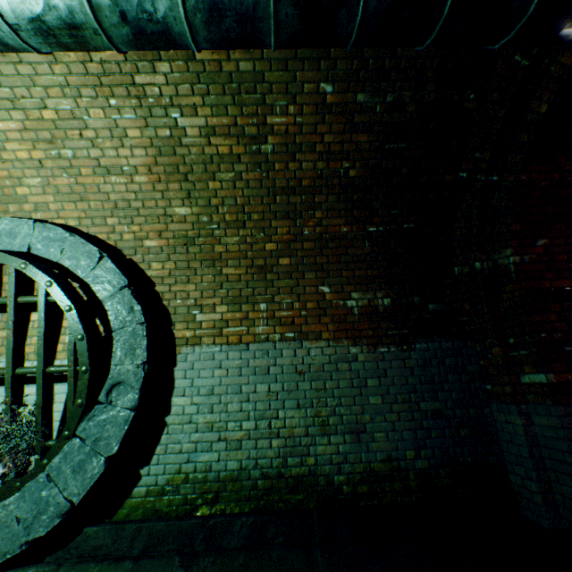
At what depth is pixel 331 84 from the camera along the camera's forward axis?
9.39 ft

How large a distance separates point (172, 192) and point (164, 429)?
265 cm

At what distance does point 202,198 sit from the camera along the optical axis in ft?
11.2

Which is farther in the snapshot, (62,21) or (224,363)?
(224,363)

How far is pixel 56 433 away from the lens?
3.02m

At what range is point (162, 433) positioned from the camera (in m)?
3.04

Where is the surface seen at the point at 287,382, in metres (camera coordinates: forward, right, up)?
(3.22, 0.02, -1.09)

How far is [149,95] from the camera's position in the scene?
112 inches

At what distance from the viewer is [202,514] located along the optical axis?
9.25 feet

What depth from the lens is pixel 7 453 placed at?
2.77 meters

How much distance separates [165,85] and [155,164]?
2.57ft

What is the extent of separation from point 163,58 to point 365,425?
4.15m

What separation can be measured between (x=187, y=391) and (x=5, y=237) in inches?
105

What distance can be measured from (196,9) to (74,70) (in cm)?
189

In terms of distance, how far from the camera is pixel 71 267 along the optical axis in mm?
3205

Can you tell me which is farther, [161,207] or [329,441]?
[161,207]

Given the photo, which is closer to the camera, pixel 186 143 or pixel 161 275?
pixel 186 143

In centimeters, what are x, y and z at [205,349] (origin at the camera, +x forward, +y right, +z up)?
(331, -94, -73)

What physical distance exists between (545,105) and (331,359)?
3100mm

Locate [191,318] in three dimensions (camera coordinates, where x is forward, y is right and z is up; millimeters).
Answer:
(3406, -1123, -389)

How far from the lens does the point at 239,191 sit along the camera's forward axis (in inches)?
134
